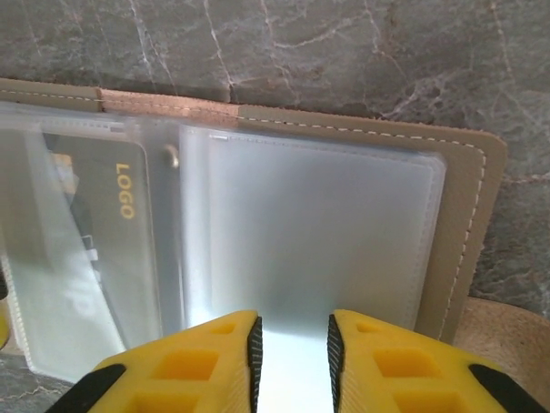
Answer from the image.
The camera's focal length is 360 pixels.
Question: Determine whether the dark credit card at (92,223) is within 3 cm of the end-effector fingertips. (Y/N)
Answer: N

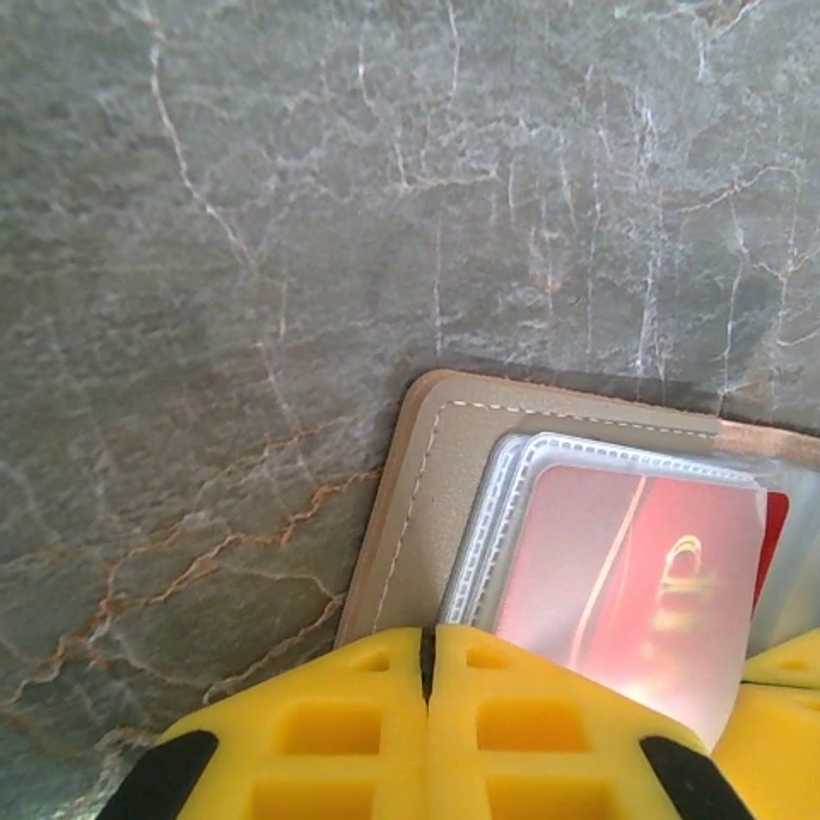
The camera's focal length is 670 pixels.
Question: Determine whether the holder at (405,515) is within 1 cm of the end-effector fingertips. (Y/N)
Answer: N

